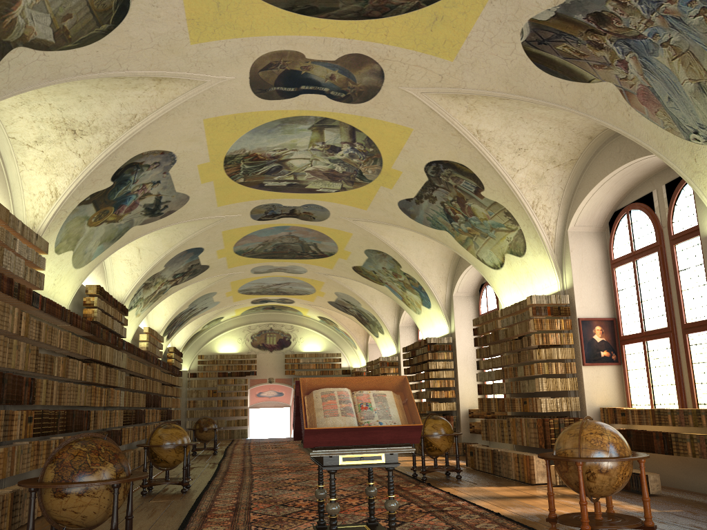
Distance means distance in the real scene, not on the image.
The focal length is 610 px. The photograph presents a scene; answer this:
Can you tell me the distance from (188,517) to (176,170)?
757 centimetres

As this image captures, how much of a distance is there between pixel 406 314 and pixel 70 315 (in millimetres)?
17202

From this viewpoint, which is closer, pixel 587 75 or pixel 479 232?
pixel 587 75

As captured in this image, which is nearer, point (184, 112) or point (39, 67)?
point (39, 67)

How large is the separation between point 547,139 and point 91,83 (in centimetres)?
837

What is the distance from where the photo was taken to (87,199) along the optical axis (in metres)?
12.4

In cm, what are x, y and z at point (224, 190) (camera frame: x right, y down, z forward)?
(-336, -227, 1598)

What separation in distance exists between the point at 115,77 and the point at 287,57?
9.19 feet

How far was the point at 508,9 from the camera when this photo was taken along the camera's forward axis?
8.69 metres

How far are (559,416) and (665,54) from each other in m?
7.52

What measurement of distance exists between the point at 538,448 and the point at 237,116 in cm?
1011

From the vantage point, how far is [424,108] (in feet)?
38.6

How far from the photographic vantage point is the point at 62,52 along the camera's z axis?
832 centimetres

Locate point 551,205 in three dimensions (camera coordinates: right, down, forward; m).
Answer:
(4.27, -1.54, 13.23)

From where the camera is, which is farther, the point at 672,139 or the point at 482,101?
the point at 482,101

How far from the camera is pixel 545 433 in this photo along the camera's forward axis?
12.2 meters

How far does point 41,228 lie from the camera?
38.4 ft

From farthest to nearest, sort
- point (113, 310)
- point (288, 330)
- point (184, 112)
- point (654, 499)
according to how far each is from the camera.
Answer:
point (288, 330), point (113, 310), point (184, 112), point (654, 499)

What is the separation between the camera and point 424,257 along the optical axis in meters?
20.3

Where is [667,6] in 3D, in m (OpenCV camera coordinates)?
(3.88, -3.34, 7.55)

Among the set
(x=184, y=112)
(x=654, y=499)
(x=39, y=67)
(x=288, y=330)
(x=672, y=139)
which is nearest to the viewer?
(x=39, y=67)

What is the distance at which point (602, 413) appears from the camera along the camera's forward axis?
12.4 metres

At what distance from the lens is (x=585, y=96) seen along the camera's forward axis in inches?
377
